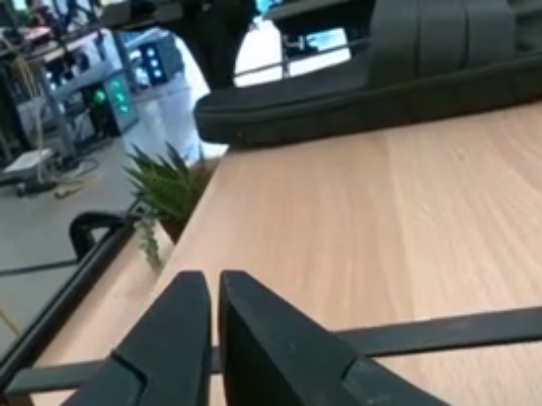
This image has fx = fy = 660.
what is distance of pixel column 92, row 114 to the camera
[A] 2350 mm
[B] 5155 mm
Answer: B
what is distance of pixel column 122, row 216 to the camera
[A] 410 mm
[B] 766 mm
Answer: B
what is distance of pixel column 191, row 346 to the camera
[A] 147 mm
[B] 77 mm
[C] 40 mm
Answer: B
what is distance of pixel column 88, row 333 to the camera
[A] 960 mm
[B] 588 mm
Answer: B
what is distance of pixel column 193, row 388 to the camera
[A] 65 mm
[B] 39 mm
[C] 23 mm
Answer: A
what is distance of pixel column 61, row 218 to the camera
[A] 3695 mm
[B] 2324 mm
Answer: A
